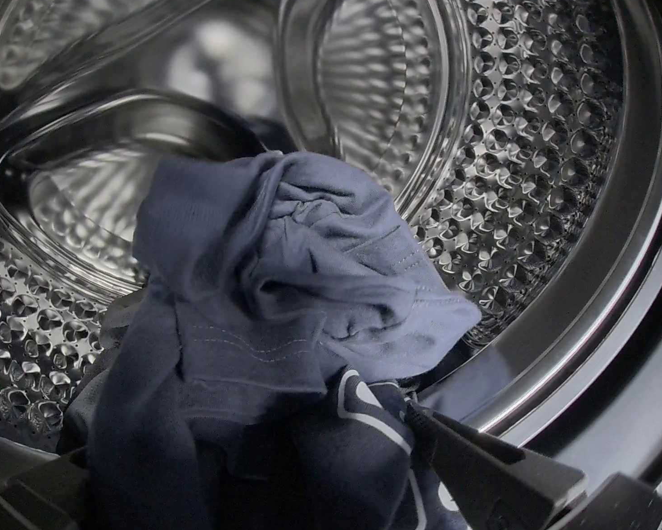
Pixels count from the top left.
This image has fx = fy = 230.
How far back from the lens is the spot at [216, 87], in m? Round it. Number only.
0.14
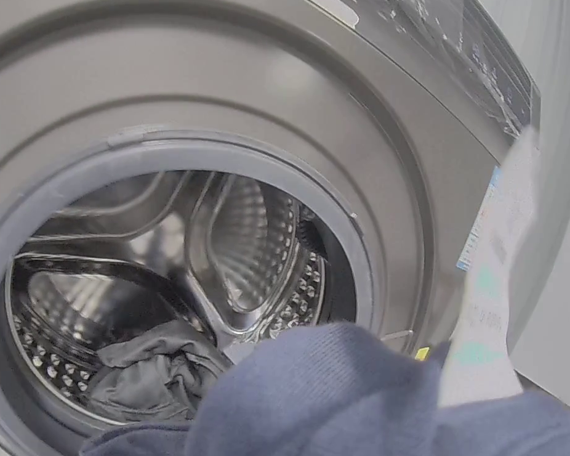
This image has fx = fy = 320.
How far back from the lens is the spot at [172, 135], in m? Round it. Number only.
0.16
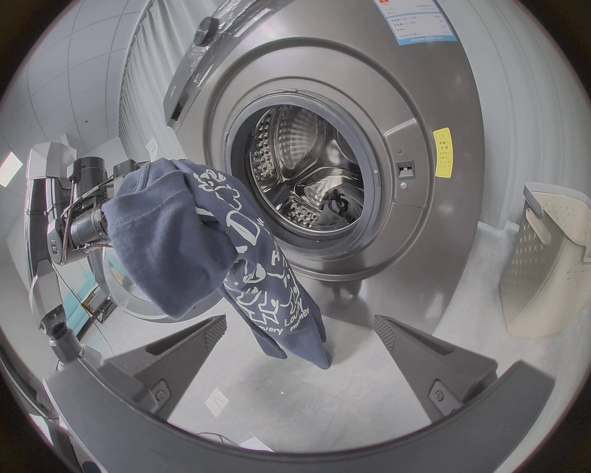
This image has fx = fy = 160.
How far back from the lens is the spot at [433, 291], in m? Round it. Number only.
0.23
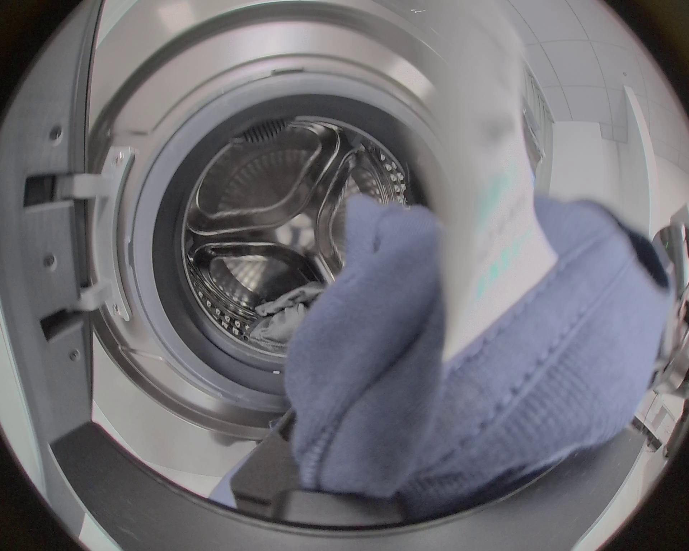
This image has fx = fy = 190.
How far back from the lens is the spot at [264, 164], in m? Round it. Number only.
0.33
